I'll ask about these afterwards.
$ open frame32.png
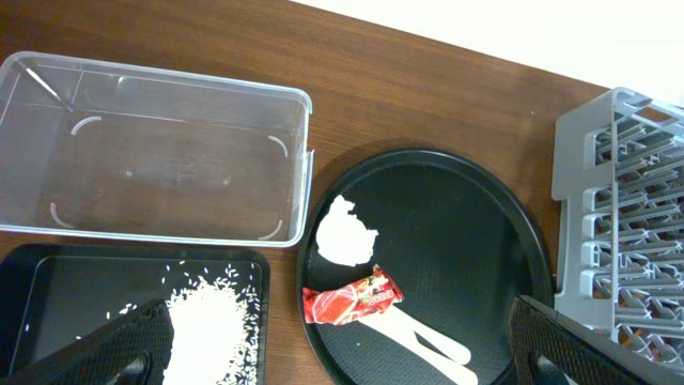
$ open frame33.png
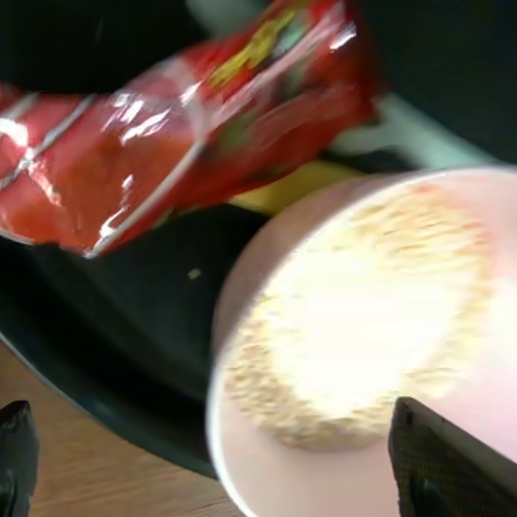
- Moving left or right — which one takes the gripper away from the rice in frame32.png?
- Right
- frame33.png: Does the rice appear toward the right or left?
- Right
